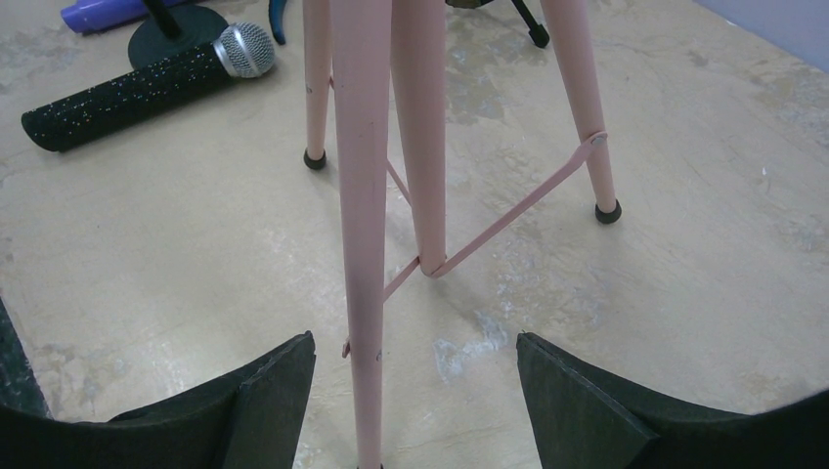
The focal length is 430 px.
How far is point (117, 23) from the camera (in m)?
0.477
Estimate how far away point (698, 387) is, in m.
0.294
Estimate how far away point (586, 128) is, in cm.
20.8
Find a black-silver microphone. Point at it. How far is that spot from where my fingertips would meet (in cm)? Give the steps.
Where the fingertips would meet: pixel (415, 344), depth ≈ 14.6 cm
Black-silver microphone: pixel (119, 103), depth ≈ 39.3 cm
Ahead = object depth − fingertip depth = 39.3 − 14.6 = 24.7 cm
Right of the fingertips ≈ -28.1 cm
Down from the fingertips ≈ -16.4 cm
Total distance = √(ahead² + right² + down²) = √(24.7² + (-28.1)² + (-16.4)²) = 40.8 cm
